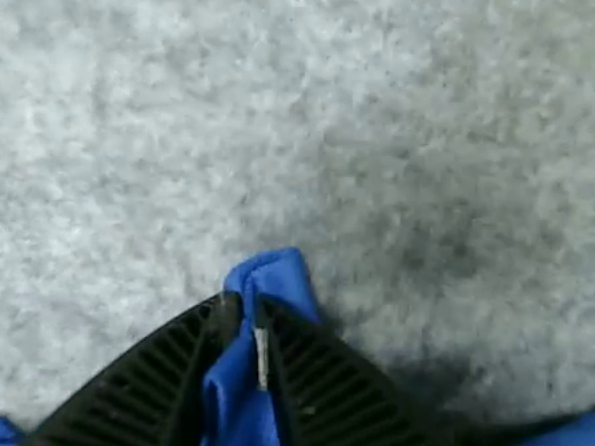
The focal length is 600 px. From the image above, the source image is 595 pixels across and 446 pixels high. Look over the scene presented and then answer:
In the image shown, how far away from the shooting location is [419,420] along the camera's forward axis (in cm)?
9.5

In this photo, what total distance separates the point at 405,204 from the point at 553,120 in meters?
0.03

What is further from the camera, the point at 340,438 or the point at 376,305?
the point at 376,305

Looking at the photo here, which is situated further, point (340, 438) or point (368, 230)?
point (368, 230)

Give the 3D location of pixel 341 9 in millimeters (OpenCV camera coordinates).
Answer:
(8, -39, 111)

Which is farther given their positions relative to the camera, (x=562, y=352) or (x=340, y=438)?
(x=562, y=352)

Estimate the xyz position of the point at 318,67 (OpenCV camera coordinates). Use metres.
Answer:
(0.004, -0.030, 0.115)

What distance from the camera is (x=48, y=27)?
109mm

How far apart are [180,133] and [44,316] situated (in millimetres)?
54

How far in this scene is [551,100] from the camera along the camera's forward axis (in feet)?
0.40

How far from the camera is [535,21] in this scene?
0.376ft

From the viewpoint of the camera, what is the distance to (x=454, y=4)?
0.11 m

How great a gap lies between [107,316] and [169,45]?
6.2cm

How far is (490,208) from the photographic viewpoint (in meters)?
0.13

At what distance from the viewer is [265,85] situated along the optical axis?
116mm

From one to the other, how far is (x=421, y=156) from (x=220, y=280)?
0.166 ft

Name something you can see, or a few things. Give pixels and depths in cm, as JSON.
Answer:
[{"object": "blue shirt", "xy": [273, 273], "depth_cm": 13.0}]

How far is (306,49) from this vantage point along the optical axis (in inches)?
4.47
